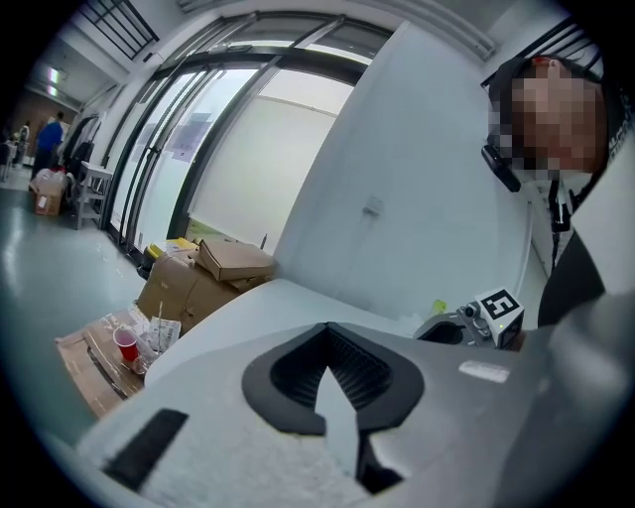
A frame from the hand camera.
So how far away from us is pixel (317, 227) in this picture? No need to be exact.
0.72 m
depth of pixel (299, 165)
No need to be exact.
1.01 m
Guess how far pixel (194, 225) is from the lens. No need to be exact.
1.04 m
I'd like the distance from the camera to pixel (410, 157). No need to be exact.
0.70 m
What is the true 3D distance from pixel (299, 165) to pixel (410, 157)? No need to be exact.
0.75 m
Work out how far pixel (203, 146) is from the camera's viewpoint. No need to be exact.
0.91 m
